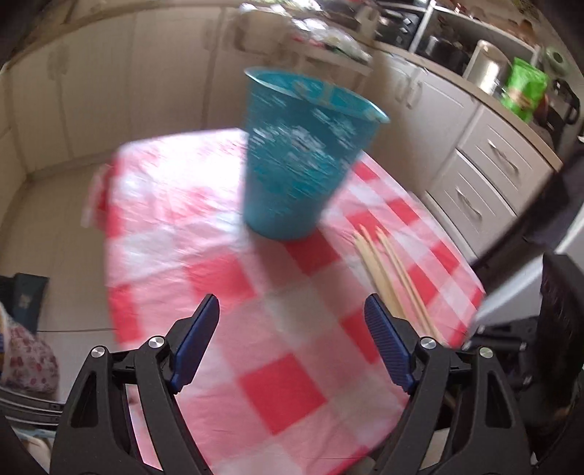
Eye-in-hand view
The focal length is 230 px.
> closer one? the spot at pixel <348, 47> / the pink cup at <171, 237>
No pink cup visible.
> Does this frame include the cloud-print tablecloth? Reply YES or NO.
NO.
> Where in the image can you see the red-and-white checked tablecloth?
<256, 347>
